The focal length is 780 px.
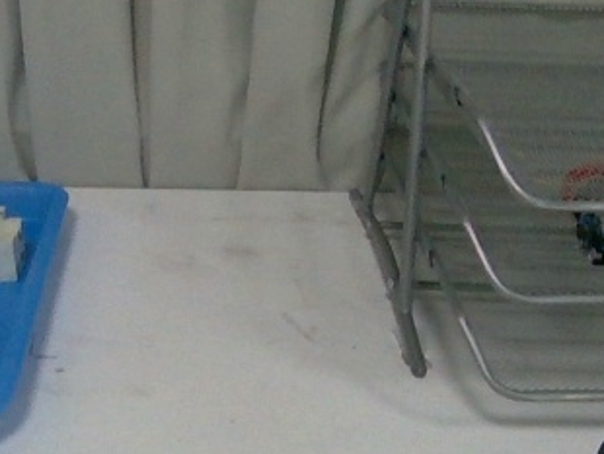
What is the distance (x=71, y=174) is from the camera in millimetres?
729

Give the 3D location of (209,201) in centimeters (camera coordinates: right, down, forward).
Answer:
(-9.1, -2.4, 75.4)

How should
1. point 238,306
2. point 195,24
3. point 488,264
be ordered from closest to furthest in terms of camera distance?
point 488,264 → point 238,306 → point 195,24

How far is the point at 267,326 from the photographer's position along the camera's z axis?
0.576 m

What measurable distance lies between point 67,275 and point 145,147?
17.4 cm

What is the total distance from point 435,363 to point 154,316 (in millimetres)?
204

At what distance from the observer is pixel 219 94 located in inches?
28.00

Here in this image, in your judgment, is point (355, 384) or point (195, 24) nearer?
point (355, 384)

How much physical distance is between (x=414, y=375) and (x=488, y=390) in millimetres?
48

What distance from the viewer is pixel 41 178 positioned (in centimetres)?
72.5

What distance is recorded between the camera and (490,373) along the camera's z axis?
49.2 centimetres

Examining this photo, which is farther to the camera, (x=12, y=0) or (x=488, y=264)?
(x=12, y=0)

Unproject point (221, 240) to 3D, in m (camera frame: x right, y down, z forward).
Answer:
(-0.072, 0.012, 0.687)

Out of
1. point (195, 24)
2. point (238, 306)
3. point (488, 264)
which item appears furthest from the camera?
point (195, 24)

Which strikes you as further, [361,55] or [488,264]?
[361,55]

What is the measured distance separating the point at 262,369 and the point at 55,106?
325 mm

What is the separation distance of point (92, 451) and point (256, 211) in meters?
0.342

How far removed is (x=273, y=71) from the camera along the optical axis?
692mm

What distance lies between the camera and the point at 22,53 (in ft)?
2.203

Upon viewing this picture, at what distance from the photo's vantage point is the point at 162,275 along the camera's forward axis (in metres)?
0.628

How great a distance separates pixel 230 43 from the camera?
0.689m

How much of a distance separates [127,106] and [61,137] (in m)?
0.070

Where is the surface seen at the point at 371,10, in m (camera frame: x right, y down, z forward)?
(0.056, -0.181, 0.678)
